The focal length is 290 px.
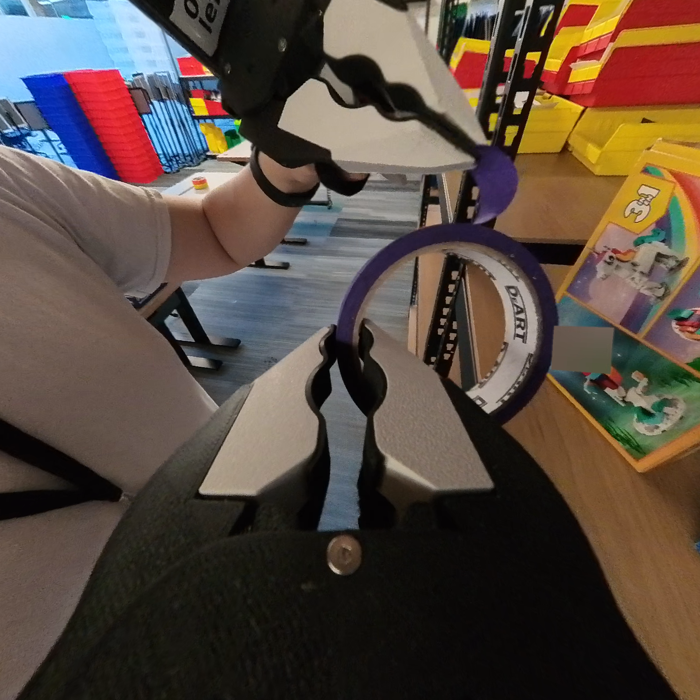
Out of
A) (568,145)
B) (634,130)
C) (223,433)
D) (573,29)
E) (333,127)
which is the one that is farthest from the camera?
(573,29)

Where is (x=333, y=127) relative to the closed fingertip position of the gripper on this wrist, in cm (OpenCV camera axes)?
(-0.6, -9.1, -1.6)

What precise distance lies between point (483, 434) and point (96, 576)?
0.085m

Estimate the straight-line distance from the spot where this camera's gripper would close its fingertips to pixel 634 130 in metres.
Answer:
0.889

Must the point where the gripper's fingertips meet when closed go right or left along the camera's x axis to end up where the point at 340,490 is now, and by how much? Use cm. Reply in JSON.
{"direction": "left", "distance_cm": 4.3}

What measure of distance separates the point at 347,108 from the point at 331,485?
1454 millimetres

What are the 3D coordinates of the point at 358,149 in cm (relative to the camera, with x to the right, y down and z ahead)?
(0.4, -9.1, 13.3)

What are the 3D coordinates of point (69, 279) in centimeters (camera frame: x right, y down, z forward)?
(-22.6, -5.7, 23.6)

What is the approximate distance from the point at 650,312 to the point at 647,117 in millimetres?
927

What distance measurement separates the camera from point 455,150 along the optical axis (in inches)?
4.58

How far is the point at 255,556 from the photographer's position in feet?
0.164

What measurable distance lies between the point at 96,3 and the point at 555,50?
6.801m

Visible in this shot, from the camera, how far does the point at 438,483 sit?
6.5cm

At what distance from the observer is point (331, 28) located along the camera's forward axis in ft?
0.440

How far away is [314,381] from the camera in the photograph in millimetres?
98

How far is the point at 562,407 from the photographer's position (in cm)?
28.0

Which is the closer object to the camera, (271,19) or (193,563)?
(193,563)

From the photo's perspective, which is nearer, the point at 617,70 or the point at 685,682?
the point at 685,682

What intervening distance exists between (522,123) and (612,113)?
70.5 cm

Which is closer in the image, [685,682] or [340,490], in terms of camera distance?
[685,682]

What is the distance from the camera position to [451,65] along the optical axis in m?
1.126

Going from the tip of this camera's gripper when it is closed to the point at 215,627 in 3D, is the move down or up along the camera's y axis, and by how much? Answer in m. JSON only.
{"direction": "down", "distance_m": 0.053}

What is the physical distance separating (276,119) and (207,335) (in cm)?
216.3

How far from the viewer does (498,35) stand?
0.326 m

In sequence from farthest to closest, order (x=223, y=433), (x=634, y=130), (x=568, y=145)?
(x=568, y=145) > (x=634, y=130) > (x=223, y=433)

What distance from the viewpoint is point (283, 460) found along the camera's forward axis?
70 mm

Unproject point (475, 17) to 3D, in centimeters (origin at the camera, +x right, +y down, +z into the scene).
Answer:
(66.3, -175.0, 154.6)
